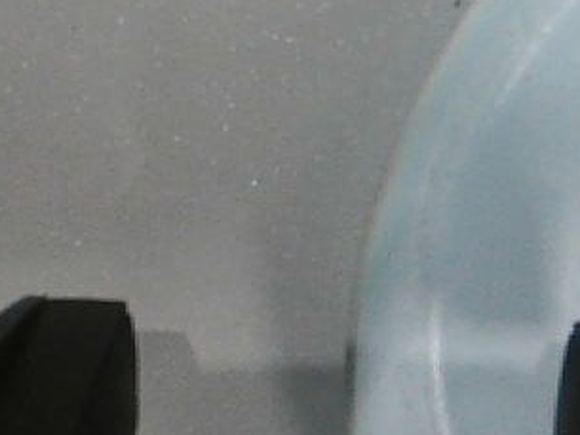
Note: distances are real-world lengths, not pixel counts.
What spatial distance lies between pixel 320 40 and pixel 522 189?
3.9 centimetres

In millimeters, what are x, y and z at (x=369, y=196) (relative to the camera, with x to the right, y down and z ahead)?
(12, -3, 145)

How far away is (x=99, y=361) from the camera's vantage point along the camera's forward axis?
0.325 ft

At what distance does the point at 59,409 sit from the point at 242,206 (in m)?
0.060

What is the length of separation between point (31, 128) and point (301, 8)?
4.5 cm

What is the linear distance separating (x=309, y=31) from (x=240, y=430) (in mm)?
66

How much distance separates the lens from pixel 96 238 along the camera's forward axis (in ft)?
0.487

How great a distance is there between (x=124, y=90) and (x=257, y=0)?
2.4cm

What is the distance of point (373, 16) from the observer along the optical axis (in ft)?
0.451

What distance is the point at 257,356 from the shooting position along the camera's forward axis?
0.152m

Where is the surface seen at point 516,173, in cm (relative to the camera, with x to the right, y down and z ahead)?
(3.5, -0.7, 14.3)

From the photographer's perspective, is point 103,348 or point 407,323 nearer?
point 103,348

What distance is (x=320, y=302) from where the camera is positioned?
150 mm

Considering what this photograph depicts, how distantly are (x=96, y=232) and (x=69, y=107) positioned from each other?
0.020m

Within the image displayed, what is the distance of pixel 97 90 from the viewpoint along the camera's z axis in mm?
142

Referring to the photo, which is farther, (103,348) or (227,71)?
(227,71)

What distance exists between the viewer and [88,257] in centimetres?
14.9

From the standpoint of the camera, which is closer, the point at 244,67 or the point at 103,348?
the point at 103,348

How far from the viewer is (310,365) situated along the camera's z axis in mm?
152

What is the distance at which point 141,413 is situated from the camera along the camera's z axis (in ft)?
0.510

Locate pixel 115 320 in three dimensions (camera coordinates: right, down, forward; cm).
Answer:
(-2.0, 1.2, 10.8)
